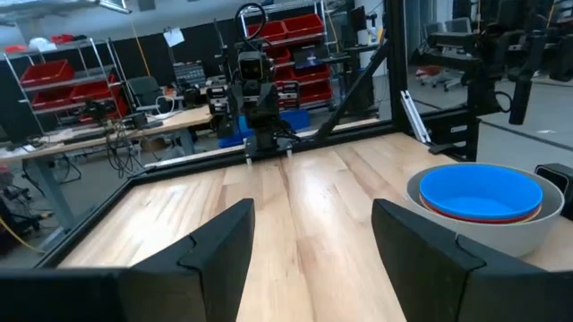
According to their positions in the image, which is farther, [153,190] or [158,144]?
[158,144]

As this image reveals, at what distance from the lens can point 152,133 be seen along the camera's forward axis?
6.417ft

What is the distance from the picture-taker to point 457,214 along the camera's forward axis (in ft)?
1.028

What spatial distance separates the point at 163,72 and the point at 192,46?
489mm

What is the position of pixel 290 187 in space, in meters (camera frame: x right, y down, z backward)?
(0.003, 0.048, -0.589)

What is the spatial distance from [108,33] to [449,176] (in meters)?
4.470

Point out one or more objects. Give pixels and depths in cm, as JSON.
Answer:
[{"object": "light blue bowl", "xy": [481, 190], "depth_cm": 38.7}]

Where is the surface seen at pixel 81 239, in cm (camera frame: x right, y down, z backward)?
(-37.2, 13.6, -51.6)

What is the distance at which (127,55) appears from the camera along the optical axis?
3538 millimetres

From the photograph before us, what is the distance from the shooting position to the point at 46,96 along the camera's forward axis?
318.9 cm

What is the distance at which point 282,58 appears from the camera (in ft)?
11.899

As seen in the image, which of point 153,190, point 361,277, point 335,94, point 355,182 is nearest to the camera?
point 361,277

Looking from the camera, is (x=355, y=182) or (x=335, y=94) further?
(x=335, y=94)

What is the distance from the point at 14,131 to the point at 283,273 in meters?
4.253

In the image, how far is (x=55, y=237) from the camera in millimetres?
2189

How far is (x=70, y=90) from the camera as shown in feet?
10.481

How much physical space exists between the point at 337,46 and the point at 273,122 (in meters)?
3.270

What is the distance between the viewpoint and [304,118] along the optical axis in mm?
3524
